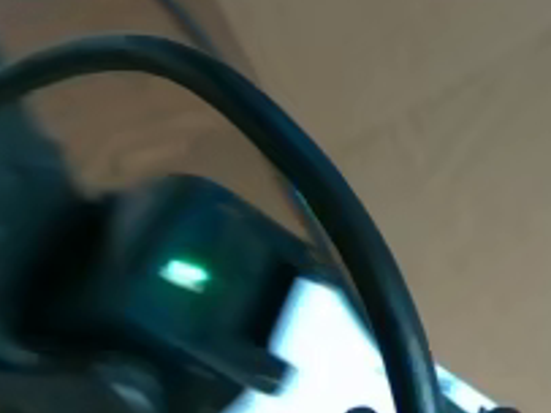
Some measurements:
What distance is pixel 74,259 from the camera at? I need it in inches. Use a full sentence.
Measured from the camera, pixel 74,259 is 12 inches away.
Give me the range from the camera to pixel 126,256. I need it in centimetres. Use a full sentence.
Pixel 126,256 sits 29 centimetres from the camera.
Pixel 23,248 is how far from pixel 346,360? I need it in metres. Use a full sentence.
A string stretched from pixel 346,360 to pixel 23,248 would measure 0.11 metres.
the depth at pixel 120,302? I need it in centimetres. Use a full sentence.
The depth of pixel 120,302 is 27 centimetres.
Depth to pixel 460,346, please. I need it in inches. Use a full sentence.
The distance from the camera to pixel 460,346 is 40 inches.
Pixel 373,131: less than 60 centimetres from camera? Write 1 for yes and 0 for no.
0
